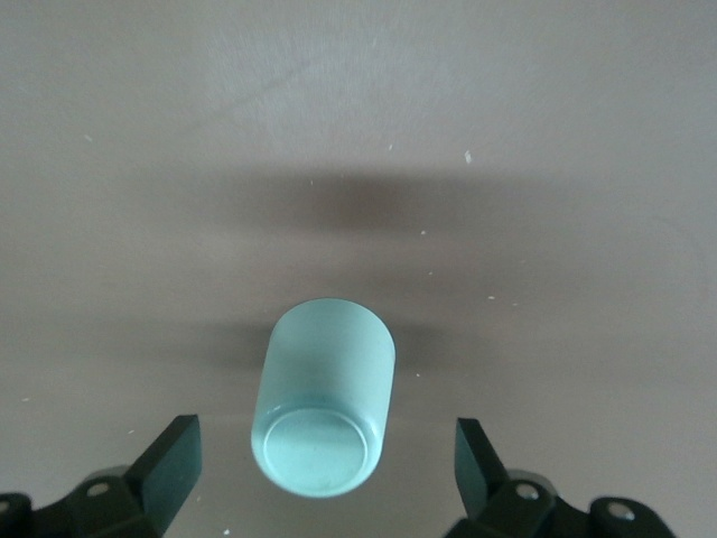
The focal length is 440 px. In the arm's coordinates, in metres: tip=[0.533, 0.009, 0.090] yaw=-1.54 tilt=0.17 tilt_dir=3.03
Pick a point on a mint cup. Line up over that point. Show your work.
Mint cup: at (327, 376)
Where the gripper would land: (333, 420)
Gap right in the image ≈ -0.003 m
Gap up in the image ≈ 0.011 m
Image right, in the arm's axes = (cos(yaw), sin(yaw)) = (cos(-1.54), sin(-1.54)) = (0.031, -1.000)
Image up, in the arm's axes = (-sin(yaw), cos(yaw)) = (1.000, 0.031)
Move = gap right × image right + gap up × image up = -0.003 × (0.031, -1.000) + 0.011 × (1.000, 0.031) = (0.011, 0.003) m
Goal = tip + move = (0.533, 0.009) + (0.011, 0.003) = (0.544, 0.012) m
Distance to move = √(0.011² + 0.003²) = 0.011 m
Lined up to begin with (within 0.02 m)? 0.011 < 0.02, so yes
